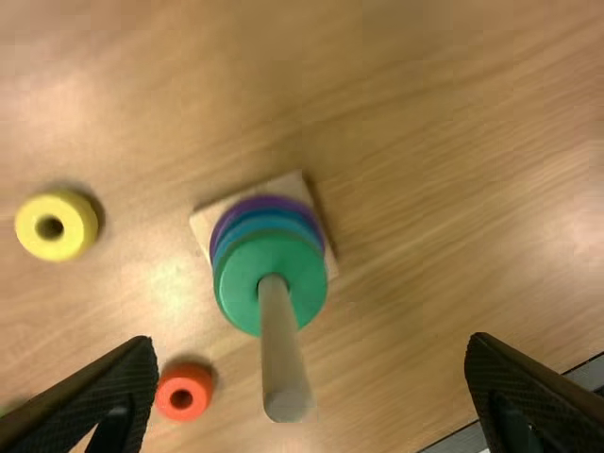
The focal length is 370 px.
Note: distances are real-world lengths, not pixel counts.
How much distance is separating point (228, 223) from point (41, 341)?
18.0 cm

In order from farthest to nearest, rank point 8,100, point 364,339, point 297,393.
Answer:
point 364,339 → point 8,100 → point 297,393

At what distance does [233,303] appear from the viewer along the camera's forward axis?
18.4 centimetres

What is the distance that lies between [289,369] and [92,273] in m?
0.220

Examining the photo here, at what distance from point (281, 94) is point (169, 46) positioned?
0.081m

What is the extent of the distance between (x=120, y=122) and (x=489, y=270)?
312 millimetres

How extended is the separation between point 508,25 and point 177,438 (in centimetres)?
42.0

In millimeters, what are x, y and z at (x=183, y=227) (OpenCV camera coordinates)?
(-90, 2, 272)

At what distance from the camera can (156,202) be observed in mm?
265

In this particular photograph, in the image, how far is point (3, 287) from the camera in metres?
0.261

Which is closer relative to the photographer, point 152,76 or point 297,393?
point 297,393

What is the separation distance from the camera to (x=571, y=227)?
319 millimetres

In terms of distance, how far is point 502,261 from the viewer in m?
0.316

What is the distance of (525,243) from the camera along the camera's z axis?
0.315 meters

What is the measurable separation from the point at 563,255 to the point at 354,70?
24.5 centimetres

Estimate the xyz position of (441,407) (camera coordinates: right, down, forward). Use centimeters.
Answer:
(12.5, 16.8, 33.6)

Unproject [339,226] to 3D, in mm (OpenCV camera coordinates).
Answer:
(26, 2, 289)

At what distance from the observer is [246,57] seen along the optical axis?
0.837ft

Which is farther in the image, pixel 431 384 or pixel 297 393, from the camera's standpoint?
pixel 431 384

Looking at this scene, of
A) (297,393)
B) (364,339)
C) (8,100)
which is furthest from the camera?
(364,339)

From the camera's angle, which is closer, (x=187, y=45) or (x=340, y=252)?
(x=187, y=45)

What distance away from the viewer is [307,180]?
0.278 metres

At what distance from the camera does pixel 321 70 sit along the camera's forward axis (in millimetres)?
264
